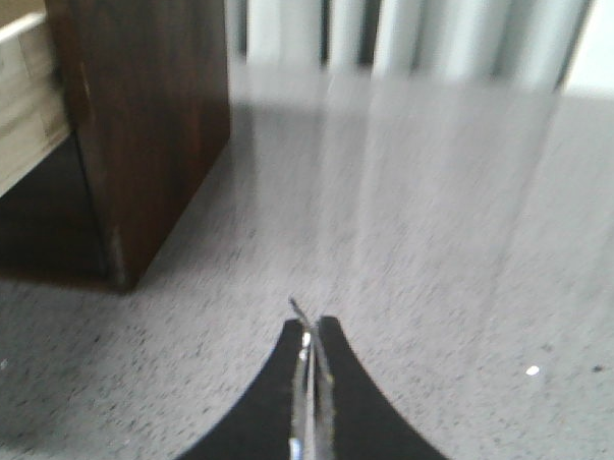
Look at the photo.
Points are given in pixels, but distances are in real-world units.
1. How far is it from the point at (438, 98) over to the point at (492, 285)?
around 37.4 cm
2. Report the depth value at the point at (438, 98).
around 65.8 cm
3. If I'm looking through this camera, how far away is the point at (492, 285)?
around 35.5 cm
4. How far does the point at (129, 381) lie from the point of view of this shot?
around 28.5 cm
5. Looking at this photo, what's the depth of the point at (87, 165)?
around 28.1 cm
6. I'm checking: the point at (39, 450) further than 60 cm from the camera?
no
